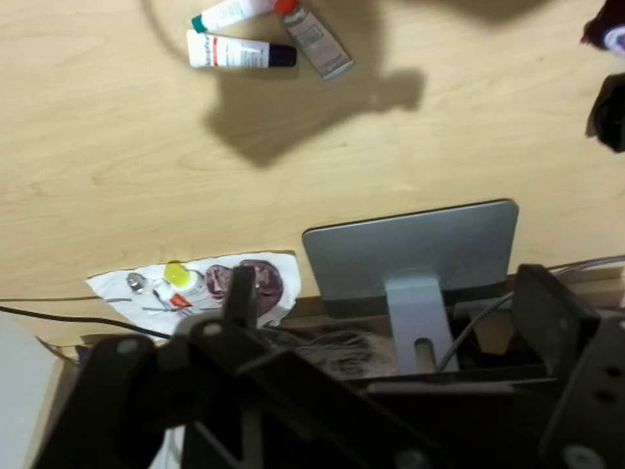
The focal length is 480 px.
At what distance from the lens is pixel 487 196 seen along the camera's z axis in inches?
20.59

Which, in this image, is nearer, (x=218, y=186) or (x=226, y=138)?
(x=226, y=138)

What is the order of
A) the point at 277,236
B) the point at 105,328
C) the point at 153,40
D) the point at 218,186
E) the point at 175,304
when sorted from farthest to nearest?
the point at 105,328, the point at 175,304, the point at 277,236, the point at 218,186, the point at 153,40

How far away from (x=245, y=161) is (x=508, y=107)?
24.8cm

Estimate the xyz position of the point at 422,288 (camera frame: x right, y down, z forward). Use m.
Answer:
(0.145, 0.071, 0.633)

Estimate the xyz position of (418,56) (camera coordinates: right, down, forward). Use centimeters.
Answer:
(8.6, -14.6, 39.3)

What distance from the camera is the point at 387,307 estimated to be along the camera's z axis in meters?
0.68

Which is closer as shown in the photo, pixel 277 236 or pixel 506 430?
pixel 506 430

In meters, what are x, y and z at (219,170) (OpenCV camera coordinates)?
(-0.093, -0.064, 0.476)

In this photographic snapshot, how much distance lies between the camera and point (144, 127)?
0.43 metres

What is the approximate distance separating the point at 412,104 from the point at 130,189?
29.3 cm

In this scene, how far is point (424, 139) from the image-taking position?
1.504 feet

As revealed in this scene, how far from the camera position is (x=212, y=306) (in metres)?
0.64

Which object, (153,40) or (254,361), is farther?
(153,40)

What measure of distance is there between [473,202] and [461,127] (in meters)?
0.11

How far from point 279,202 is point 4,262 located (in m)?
0.35

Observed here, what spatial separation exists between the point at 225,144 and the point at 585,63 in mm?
318

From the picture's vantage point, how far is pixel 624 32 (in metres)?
0.34

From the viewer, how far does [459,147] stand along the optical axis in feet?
1.54

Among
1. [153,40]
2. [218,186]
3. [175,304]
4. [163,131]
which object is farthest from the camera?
[175,304]

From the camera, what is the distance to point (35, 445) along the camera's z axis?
681 millimetres

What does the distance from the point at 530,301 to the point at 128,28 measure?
346 millimetres

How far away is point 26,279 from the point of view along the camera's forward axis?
60.2cm
